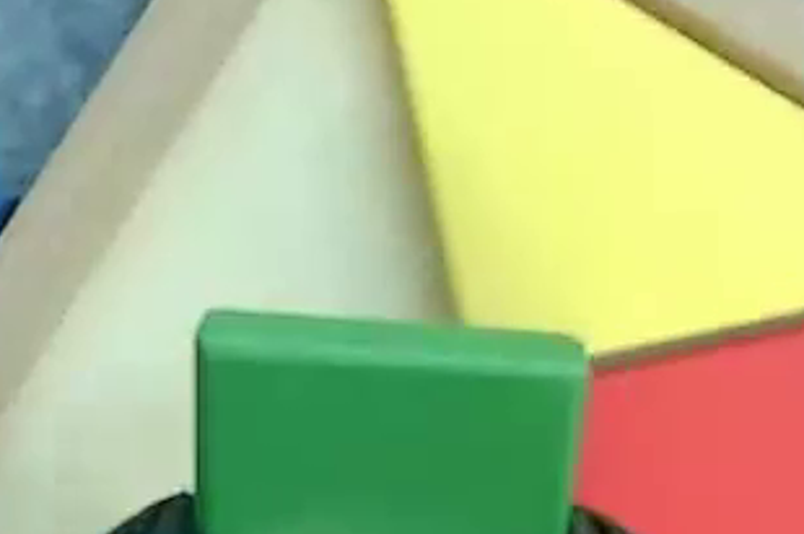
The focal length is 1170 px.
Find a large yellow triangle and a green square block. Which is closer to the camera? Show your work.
Large yellow triangle: pixel (628, 136), depth ≈ 14.4 cm
Green square block: pixel (390, 488), depth ≈ 10.9 cm
Comparison: 10.9 < 14.4
Closer: green square block
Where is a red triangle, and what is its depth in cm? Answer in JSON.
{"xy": [787, 475], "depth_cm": 13.9}
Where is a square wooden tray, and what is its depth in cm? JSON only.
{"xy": [107, 151], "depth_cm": 14.6}
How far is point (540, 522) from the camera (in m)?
0.109
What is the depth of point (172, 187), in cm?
14.9
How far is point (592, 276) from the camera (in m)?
0.142
